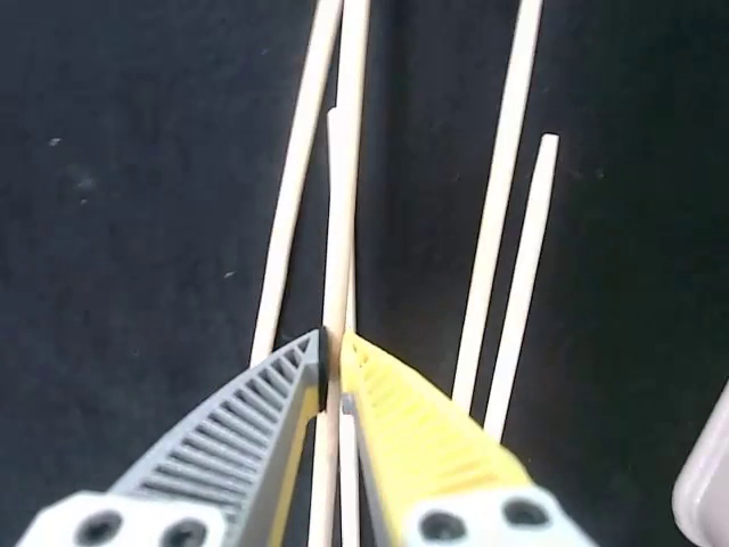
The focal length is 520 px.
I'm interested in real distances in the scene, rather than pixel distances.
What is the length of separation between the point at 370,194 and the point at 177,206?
57 millimetres

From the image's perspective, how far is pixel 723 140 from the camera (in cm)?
13.8

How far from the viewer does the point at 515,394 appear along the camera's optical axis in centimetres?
15.8

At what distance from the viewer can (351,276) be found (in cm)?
15.3

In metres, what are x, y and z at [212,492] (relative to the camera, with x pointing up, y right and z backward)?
(-0.035, -0.022, -0.081)

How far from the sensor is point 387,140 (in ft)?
0.472

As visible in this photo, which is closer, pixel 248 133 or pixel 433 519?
pixel 433 519

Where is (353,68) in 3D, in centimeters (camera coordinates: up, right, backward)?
(5.3, 0.0, -13.8)

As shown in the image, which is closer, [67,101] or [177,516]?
[177,516]

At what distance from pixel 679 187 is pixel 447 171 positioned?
0.063 metres

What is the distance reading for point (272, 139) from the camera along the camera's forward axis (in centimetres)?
14.6

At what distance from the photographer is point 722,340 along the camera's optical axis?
150mm

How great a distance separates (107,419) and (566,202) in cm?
15.7

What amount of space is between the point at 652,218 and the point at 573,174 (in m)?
0.025

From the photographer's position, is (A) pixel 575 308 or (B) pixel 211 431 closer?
(B) pixel 211 431

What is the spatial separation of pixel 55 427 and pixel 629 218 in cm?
18.9

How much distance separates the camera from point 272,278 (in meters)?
0.154

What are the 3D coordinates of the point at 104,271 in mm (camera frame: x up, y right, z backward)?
(-1, -76, -158)

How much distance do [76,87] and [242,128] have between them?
4.8cm

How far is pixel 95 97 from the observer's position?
14.7cm

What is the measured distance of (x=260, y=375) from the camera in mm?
112
